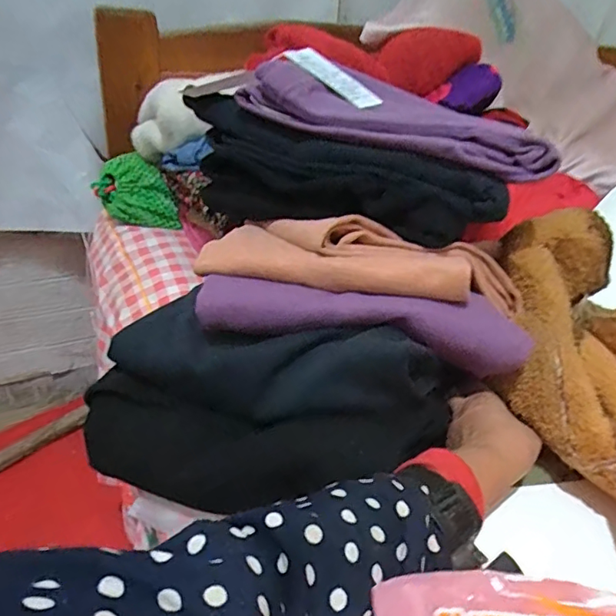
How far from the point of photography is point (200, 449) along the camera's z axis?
441mm

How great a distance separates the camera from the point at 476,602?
230 mm

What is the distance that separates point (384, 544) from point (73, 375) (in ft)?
3.318

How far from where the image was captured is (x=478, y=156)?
17.43 inches

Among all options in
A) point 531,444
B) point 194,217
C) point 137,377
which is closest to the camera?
point 531,444

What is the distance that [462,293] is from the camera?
425 millimetres

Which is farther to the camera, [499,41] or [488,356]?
[499,41]

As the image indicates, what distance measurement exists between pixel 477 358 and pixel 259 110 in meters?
0.304

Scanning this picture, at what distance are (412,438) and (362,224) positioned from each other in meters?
0.186

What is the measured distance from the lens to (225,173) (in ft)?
1.726

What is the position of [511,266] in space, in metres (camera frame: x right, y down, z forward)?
(0.195, -0.040, 0.504)

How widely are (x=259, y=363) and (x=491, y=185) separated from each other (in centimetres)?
24.8

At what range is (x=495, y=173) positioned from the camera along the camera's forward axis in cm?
44.4

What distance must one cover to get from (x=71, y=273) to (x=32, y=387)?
27.7 cm

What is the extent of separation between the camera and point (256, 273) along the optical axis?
0.440m

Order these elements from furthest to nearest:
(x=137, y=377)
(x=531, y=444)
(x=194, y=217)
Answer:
(x=194, y=217) > (x=137, y=377) > (x=531, y=444)

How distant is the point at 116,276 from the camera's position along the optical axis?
0.703m

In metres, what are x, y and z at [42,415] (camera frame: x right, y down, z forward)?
(-0.547, 0.223, 1.086)

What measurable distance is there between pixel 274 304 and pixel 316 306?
0.035 metres

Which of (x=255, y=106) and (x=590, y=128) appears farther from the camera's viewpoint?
(x=590, y=128)

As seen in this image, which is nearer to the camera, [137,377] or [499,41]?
[137,377]

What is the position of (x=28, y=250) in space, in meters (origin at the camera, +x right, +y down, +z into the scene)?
(-0.511, -0.105, 0.963)

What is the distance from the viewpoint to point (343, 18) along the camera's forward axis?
1023 millimetres
